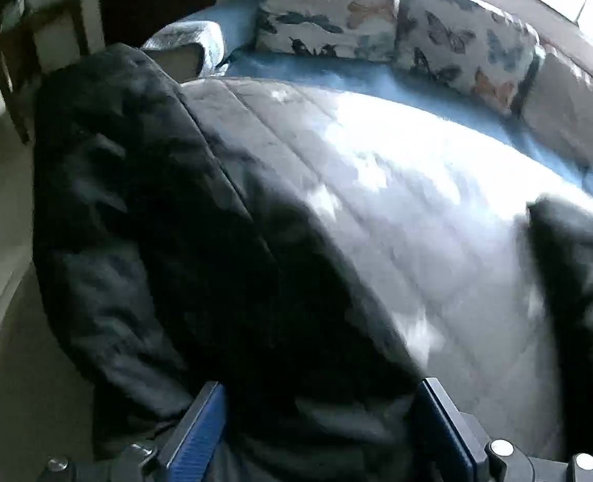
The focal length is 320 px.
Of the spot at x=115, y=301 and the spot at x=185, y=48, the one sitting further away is the spot at x=185, y=48.
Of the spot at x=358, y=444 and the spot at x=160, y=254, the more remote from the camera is the spot at x=160, y=254.
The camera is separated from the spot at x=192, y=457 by 2.9 in.
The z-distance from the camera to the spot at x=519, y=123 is 53.8 in.
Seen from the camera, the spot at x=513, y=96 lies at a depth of 52.0 in.
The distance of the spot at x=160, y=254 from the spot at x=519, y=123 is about 74.3 in.
